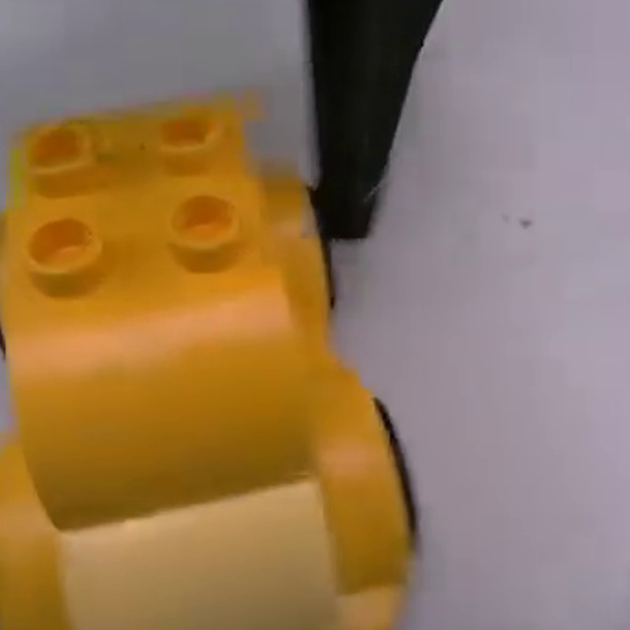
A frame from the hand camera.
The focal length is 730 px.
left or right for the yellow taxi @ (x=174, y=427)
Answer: Left for the yellow taxi @ (x=174, y=427).
